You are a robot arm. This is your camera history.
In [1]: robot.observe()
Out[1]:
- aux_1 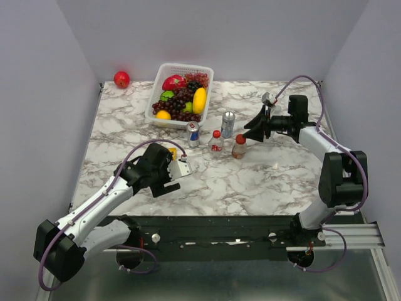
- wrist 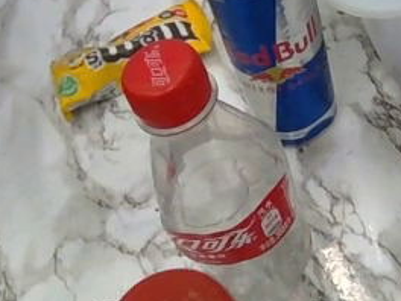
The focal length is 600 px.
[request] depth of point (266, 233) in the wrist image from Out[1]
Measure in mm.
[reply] ~257 mm
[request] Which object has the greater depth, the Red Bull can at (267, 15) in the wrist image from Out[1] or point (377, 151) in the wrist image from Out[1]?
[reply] point (377, 151) in the wrist image from Out[1]
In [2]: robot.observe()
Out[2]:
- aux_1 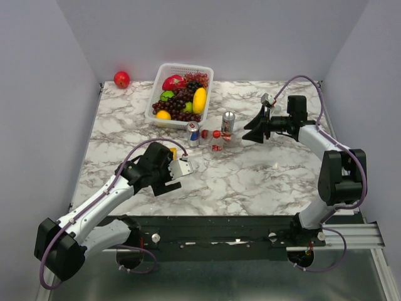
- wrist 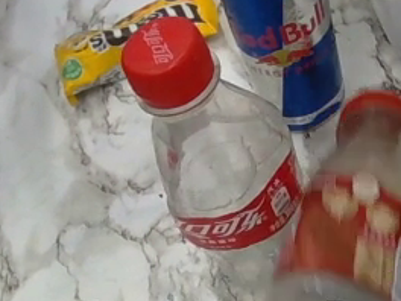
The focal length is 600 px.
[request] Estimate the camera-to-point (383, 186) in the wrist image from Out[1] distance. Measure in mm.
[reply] ~339 mm
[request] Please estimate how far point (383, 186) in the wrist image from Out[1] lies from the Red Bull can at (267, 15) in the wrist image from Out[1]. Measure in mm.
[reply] ~120 mm
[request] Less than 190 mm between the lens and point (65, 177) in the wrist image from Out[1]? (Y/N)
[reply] N
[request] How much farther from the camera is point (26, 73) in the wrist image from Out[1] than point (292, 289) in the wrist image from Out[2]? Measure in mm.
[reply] 275 mm
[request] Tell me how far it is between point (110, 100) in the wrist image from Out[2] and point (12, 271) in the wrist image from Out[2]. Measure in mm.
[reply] ~137 mm
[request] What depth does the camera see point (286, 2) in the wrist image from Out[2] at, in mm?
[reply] ~290 mm
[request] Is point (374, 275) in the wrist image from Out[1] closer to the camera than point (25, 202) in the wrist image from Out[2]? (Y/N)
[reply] Y
